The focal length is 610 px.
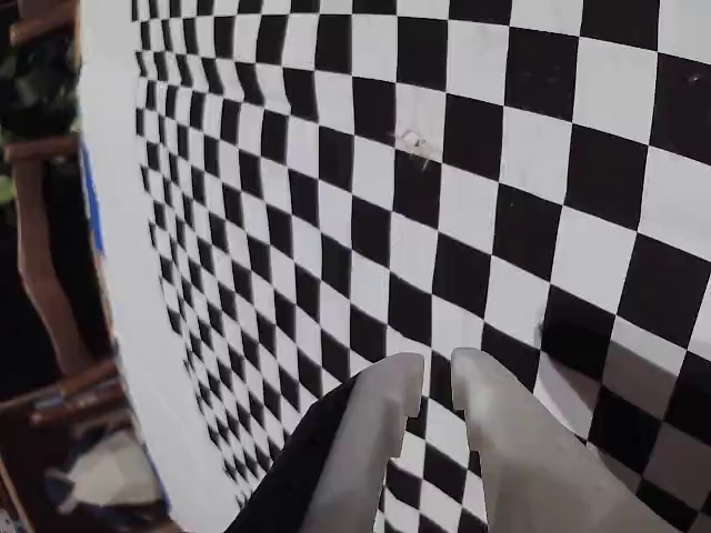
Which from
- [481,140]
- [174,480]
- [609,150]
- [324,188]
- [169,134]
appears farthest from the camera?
[174,480]

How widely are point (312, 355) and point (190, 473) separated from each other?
0.370m

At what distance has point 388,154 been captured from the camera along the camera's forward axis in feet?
0.591

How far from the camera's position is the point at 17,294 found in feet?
2.711

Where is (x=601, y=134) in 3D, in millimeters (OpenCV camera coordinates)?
(44, -28, 124)

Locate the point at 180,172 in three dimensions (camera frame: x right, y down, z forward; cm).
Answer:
(-12.2, -5.0, 31.8)

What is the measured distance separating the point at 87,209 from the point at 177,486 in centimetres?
33.3

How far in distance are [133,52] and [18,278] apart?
0.685 m

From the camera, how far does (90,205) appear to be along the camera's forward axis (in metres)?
0.559

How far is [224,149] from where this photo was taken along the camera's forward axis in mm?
264

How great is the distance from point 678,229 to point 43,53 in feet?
3.351

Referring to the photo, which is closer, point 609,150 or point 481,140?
point 609,150

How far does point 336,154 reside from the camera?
0.200 metres

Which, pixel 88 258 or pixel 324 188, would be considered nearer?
pixel 324 188

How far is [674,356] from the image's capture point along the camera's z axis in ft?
0.406

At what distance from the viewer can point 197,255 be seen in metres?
0.329

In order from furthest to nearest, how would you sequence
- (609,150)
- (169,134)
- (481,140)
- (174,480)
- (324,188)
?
(174,480) > (169,134) > (324,188) > (481,140) > (609,150)

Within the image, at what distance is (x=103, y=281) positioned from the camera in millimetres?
591

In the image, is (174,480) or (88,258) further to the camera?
(88,258)

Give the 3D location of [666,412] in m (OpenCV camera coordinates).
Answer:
(0.063, 0.036, 0.128)

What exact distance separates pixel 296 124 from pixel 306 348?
0.095m

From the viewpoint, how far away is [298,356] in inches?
10.39

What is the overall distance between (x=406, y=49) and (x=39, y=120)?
922 millimetres
